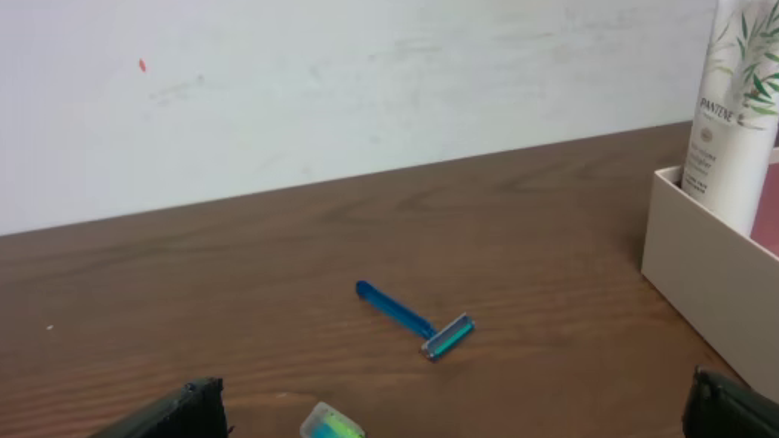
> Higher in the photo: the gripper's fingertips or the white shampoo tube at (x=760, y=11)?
In the photo, the white shampoo tube at (x=760, y=11) appears higher than the gripper's fingertips.
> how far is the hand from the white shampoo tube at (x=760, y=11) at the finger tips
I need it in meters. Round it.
I estimate 0.28 m.
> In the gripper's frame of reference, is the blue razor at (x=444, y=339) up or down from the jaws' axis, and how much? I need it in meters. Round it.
It's 0.15 m down.
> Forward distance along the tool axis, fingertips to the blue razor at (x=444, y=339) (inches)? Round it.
Approx. 8 in.
